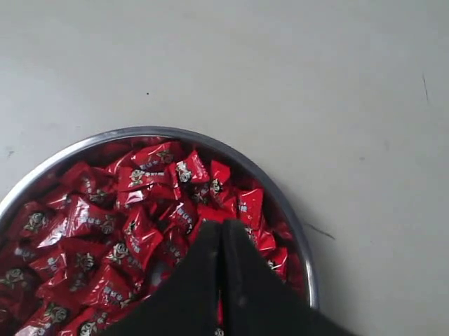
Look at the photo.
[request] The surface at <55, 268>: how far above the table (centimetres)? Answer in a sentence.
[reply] It's 2.3 centimeters up.
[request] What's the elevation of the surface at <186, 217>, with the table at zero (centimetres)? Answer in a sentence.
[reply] It's 1.8 centimeters up.
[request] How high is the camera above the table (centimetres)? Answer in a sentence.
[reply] The camera is at 28.4 centimeters.
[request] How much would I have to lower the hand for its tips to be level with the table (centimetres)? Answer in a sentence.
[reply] The tips are 16.0 centimeters up.
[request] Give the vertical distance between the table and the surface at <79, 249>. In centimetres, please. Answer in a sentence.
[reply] Its height is 2.9 centimeters.
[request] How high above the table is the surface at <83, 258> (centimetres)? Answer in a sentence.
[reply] Its height is 2.7 centimeters.
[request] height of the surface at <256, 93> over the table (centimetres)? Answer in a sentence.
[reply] It's 0.0 centimeters up.
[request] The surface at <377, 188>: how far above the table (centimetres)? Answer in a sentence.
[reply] Its height is 0.0 centimeters.
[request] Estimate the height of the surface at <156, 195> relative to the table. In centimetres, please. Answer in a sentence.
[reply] Its height is 3.1 centimeters.
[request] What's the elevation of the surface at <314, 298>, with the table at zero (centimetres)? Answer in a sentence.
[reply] Its height is 3.8 centimeters.
